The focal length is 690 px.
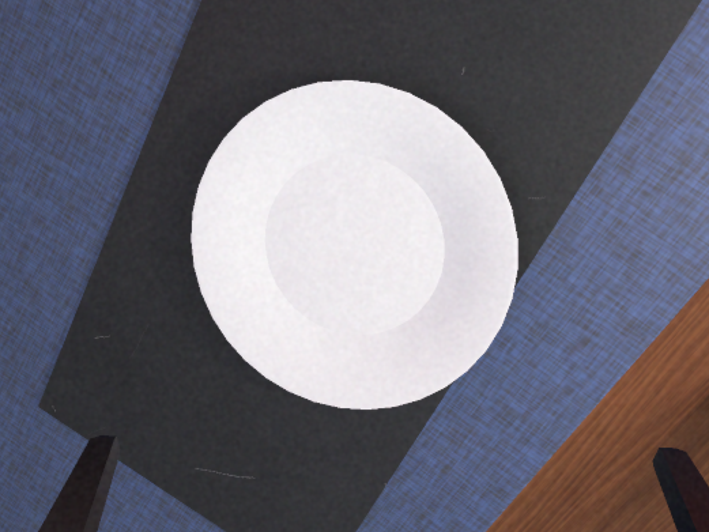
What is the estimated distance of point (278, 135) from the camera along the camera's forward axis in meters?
0.436

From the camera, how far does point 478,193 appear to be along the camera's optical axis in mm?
413

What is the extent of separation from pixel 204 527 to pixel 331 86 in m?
0.357

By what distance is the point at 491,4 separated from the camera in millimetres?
400

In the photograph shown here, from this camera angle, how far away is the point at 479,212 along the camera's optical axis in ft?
1.367

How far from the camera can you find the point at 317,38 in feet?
1.409

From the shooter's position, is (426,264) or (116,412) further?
(116,412)

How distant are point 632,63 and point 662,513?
3.112ft

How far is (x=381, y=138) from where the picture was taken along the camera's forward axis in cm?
42.6

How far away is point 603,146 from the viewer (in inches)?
15.92

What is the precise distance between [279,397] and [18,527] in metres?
0.289

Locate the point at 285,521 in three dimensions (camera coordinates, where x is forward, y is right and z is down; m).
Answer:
(0.525, -0.052, 0.192)

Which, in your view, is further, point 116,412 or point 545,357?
point 116,412

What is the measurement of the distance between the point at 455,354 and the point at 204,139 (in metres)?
0.218

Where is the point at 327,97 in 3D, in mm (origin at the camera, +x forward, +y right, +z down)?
(417, -16, -102)

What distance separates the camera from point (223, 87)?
0.452 metres

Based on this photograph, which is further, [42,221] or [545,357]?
[42,221]
